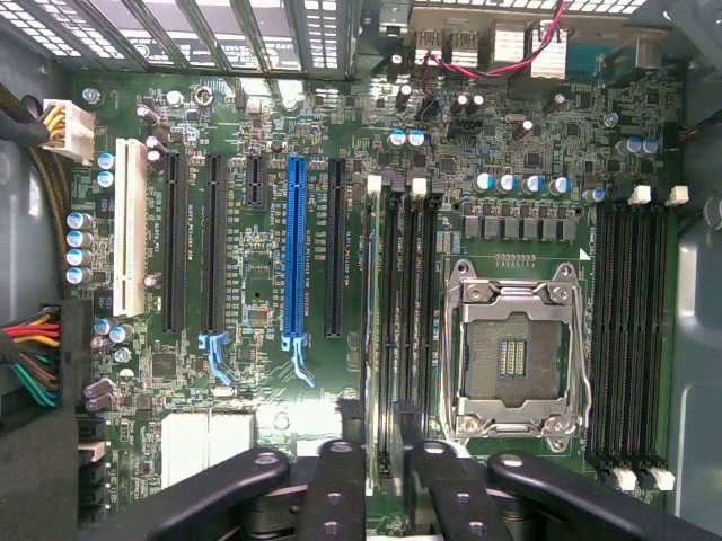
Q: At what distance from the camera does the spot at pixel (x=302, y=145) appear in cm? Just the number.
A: 23
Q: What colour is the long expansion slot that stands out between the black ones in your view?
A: Blue.
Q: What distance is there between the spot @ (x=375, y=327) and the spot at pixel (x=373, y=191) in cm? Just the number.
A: 7
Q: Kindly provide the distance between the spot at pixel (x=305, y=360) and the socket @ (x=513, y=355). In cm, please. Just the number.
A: 11
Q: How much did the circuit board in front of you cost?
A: I can't tell what the circuit board cost from a photo.
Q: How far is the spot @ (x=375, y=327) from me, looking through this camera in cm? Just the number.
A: 23
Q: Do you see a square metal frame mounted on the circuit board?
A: Yes, there is a square metal frame on the right side of the board.
